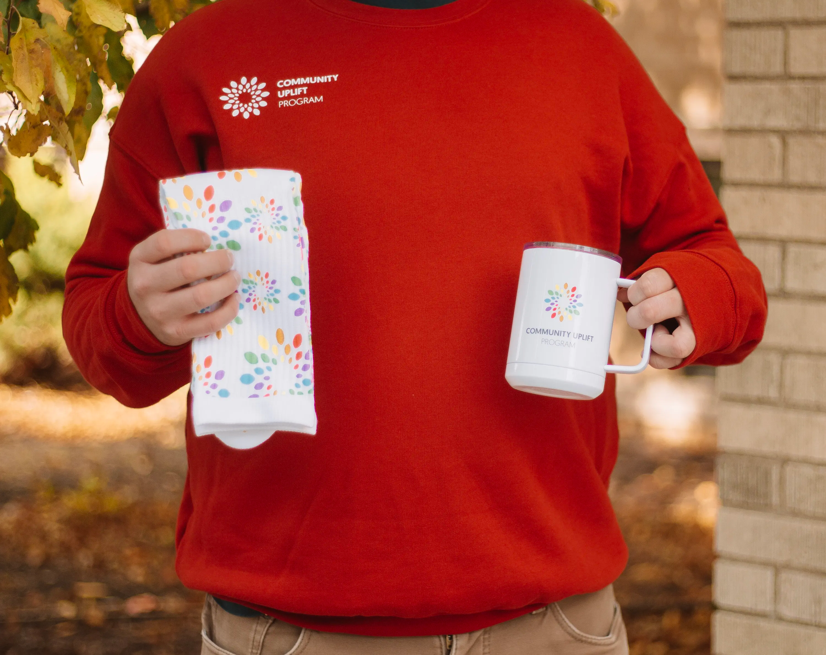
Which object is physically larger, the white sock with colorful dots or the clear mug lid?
white sock with colorful dots
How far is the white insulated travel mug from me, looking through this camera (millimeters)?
1054
